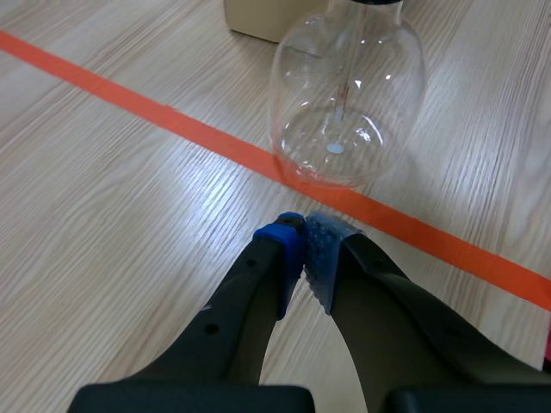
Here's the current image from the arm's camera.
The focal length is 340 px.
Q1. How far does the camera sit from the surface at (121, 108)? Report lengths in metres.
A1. 0.274 m.

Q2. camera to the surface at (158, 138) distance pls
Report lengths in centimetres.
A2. 25.9 cm.

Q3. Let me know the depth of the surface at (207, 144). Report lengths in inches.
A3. 10.0 in.

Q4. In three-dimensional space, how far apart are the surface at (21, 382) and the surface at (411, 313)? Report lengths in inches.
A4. 8.3 in.

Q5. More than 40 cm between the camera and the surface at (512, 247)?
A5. No.

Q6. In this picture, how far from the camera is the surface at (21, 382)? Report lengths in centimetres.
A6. 18.0 cm.

